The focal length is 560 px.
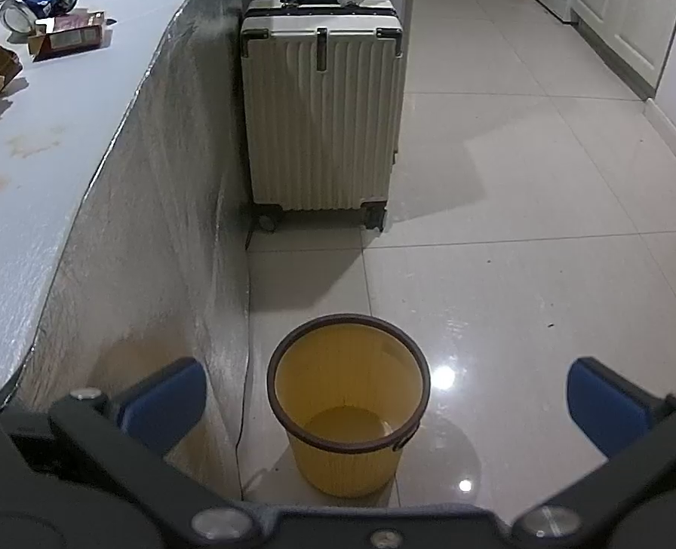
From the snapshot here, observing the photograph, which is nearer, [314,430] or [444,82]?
[314,430]

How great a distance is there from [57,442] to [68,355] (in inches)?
10.44

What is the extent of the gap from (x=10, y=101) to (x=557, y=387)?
3.601 ft

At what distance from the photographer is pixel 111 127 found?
0.421 m

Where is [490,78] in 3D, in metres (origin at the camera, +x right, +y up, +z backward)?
(0.595, 0.770, -2.059)

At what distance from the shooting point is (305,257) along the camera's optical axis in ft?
4.532

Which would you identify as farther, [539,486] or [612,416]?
[539,486]

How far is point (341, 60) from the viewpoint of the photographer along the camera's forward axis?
43.77 inches

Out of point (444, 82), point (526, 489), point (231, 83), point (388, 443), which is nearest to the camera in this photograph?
point (388, 443)

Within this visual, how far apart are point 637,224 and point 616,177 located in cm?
22.2

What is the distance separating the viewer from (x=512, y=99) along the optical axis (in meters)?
1.948

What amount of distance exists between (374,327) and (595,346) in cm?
59.2

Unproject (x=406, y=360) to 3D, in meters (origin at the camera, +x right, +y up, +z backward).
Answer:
(0.109, -0.139, -0.899)

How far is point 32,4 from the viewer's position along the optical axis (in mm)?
545

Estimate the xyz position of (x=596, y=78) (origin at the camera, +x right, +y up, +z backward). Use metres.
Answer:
(1.090, 0.825, -2.098)

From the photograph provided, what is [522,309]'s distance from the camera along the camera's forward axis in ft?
4.148

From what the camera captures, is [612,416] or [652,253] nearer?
[612,416]

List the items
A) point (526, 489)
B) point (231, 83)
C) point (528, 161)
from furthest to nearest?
point (528, 161)
point (231, 83)
point (526, 489)

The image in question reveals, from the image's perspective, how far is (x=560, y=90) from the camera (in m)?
2.001

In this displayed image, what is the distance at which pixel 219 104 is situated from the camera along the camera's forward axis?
3.039 feet

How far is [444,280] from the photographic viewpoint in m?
1.330

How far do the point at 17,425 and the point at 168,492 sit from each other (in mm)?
40

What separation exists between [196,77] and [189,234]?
217 millimetres
